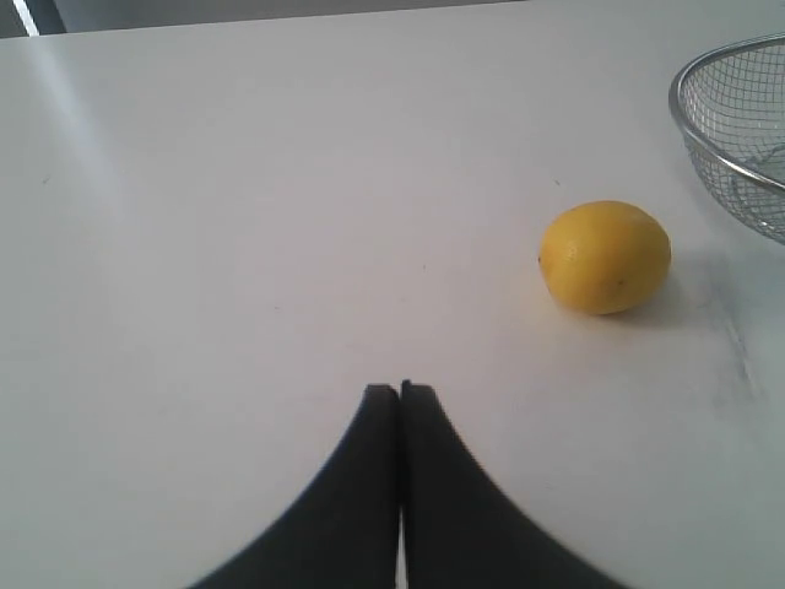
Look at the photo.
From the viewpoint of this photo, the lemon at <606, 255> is 27.4 centimeters away.
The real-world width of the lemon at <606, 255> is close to 6.1 centimeters.
